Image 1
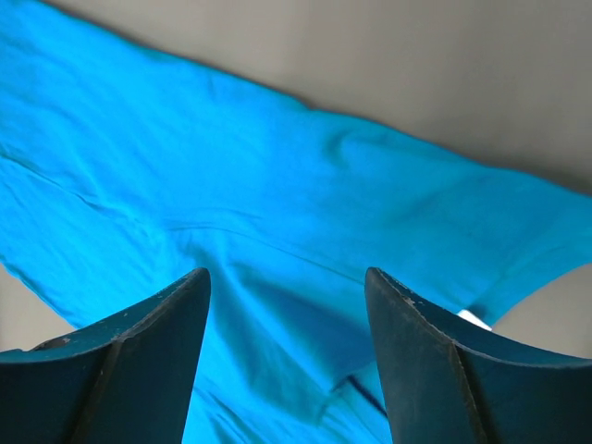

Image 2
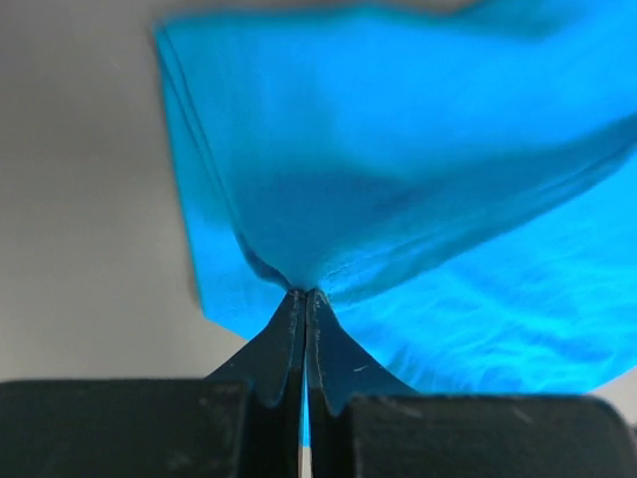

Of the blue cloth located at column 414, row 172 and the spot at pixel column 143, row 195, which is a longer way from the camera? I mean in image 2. blue cloth located at column 414, row 172
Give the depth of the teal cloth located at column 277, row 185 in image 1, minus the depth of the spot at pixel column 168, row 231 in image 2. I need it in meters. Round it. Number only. 0.04
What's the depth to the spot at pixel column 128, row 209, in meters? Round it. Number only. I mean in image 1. 0.29
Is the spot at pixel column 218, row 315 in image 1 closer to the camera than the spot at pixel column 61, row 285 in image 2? Nope
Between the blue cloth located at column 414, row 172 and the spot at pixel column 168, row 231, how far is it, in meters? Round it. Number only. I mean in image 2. 0.11
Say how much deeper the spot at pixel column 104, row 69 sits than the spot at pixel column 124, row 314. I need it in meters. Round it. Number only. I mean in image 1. 0.17
